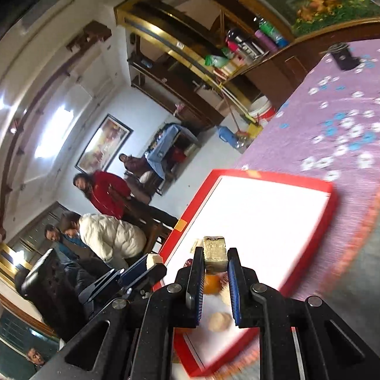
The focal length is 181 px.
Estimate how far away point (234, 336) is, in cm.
16.8
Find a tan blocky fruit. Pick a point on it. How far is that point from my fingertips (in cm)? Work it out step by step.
Where the fingertips would meet: pixel (213, 257), depth ≈ 12.9 cm
Tan blocky fruit: pixel (214, 253), depth ≈ 11.0 cm
Forward = object depth - fingertip depth = 11.0 - 12.9 = -1.9 cm
Right of the fingertips ≈ 0.1 cm
Down from the fingertips ≈ -0.8 cm
Total distance = sqrt(forward^2 + right^2 + down^2) = sqrt((-1.9)^2 + 0.1^2 + (-0.8)^2) = 2.1 cm
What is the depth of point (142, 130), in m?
4.37
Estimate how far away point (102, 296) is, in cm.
17.1
